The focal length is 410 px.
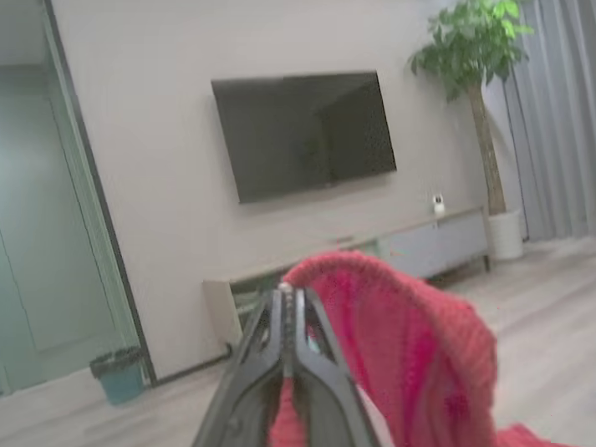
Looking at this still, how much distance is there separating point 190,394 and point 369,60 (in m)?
2.528

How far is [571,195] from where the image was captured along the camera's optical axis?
11.328ft

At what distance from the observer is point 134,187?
7.245 ft

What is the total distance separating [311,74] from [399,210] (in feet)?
3.769

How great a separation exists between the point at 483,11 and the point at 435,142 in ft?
3.051

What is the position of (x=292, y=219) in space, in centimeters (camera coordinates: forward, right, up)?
(267.9, -3.4, 2.3)

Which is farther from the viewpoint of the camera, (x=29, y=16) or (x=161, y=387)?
(x=29, y=16)

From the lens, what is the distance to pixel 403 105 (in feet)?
10.597

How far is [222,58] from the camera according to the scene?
2.516 meters

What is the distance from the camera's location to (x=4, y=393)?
8.574 feet

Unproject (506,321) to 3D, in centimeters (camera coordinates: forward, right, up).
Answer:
(192.3, 97.7, -46.0)

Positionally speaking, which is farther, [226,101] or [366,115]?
[366,115]

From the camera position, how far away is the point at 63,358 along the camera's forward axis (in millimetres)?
2771

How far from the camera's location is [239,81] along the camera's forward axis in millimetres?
2477

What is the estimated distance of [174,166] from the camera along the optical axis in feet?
7.623

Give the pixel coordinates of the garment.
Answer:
[418,353]

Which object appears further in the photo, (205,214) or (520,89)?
(520,89)

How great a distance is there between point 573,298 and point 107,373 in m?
2.368
